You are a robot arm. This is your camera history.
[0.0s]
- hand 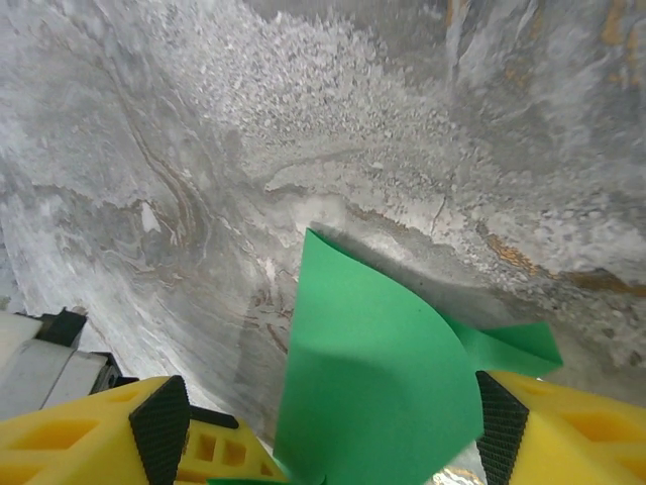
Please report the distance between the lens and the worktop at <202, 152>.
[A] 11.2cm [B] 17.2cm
B
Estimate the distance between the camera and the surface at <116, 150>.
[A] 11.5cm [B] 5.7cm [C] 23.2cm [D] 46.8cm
C
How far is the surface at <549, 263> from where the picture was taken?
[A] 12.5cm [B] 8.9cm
B
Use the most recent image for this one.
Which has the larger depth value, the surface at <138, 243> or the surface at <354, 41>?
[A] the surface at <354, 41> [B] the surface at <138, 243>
B
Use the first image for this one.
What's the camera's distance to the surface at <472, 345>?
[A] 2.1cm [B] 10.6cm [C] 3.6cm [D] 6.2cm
B
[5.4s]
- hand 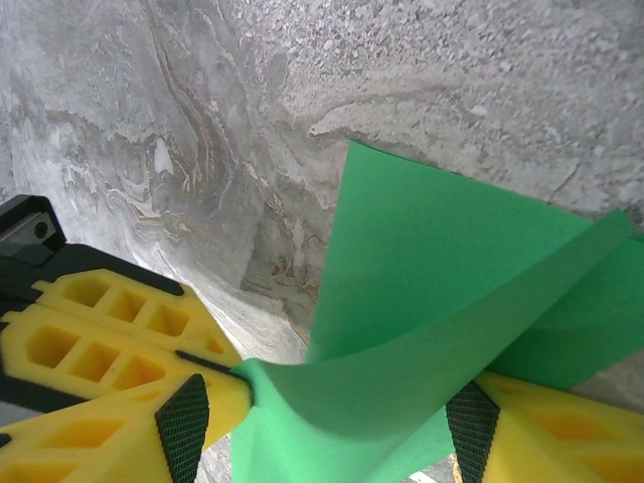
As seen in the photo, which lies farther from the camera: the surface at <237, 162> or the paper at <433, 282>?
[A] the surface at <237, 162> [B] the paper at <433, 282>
A
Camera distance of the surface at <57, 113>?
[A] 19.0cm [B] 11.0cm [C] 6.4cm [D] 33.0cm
D
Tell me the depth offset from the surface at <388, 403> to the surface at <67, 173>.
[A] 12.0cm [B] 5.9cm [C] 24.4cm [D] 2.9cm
C
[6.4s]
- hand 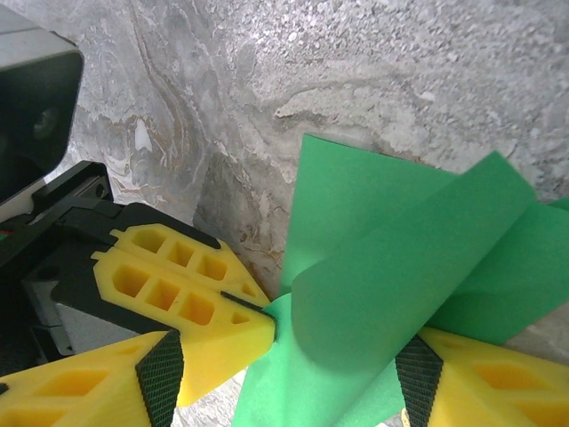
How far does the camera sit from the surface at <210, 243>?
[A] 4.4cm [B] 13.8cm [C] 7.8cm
B
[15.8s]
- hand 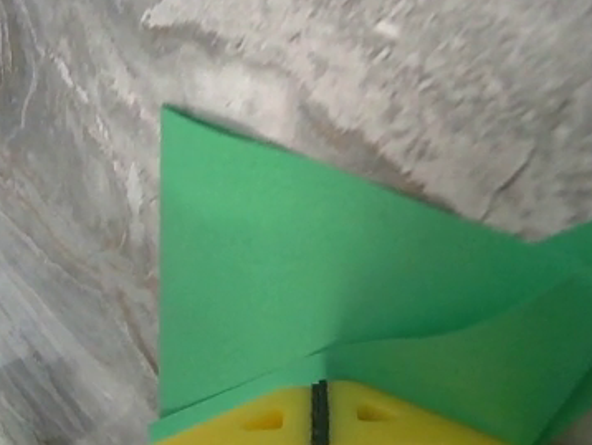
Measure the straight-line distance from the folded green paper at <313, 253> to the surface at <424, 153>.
2.6cm
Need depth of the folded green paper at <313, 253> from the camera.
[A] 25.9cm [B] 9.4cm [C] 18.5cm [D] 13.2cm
B
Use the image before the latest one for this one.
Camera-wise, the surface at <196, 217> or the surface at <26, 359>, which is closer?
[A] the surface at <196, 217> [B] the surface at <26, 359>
B
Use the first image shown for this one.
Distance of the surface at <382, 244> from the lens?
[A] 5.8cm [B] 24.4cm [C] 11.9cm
C
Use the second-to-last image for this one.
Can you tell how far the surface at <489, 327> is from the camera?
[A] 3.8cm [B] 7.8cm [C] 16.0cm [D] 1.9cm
B
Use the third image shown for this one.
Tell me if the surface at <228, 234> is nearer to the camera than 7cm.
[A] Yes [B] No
B
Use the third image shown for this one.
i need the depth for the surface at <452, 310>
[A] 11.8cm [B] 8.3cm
B
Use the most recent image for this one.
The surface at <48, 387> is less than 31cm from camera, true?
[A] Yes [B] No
A
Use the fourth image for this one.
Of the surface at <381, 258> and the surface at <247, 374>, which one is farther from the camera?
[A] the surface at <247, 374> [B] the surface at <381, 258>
A
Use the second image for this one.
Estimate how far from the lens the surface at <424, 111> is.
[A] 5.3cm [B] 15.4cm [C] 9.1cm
C
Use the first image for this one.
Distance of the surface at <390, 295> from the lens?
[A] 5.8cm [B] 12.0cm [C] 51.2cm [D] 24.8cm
B
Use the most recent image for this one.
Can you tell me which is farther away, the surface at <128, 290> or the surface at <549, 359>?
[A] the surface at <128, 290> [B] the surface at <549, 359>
A
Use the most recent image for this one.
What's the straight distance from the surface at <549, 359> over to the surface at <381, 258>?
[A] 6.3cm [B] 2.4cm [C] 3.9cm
B
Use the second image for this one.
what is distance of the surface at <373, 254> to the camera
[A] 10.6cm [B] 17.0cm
A
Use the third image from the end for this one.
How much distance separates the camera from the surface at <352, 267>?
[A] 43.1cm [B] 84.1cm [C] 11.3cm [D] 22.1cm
C
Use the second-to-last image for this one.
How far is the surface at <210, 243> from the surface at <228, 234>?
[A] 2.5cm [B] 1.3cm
B
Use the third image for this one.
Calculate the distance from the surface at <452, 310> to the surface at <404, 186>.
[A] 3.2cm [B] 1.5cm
A
